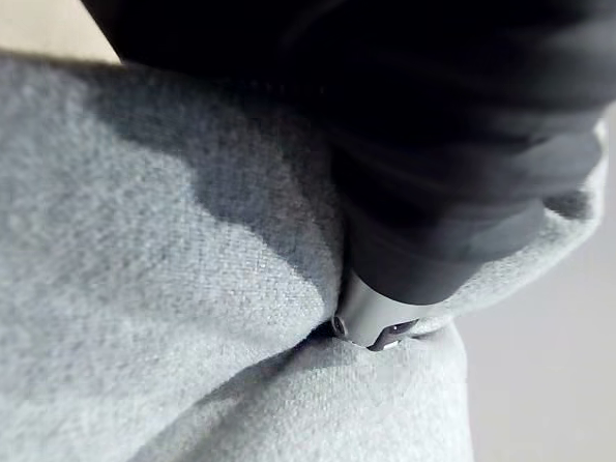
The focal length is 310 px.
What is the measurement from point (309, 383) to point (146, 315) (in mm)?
44

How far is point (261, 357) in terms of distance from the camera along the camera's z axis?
7.8 centimetres

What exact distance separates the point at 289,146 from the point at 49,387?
0.225 feet

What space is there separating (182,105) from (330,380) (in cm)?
7.5

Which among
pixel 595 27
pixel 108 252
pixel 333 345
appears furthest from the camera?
pixel 333 345

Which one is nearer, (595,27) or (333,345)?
(595,27)

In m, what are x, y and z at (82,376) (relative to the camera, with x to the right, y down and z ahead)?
(-0.046, 0.030, 0.064)

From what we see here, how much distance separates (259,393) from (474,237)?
0.07 metres

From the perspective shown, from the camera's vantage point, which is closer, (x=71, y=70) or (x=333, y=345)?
(x=71, y=70)

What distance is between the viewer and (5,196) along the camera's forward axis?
0.06 metres

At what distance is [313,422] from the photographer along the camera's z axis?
77mm

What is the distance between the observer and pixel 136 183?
0.203 ft

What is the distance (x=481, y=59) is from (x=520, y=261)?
51mm

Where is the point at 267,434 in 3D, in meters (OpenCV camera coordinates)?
(-0.010, 0.050, 0.075)

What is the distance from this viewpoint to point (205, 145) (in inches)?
2.49

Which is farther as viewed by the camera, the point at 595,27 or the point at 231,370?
the point at 231,370

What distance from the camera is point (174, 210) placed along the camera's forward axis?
6.3cm

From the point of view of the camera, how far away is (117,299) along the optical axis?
0.209 feet

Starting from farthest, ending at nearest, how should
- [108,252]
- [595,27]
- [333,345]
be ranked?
[333,345] → [108,252] → [595,27]

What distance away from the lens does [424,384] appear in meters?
0.09

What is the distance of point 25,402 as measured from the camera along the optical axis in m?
0.06

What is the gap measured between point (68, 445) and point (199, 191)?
0.212 feet

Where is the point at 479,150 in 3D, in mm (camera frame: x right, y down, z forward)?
(29, -14, 53)
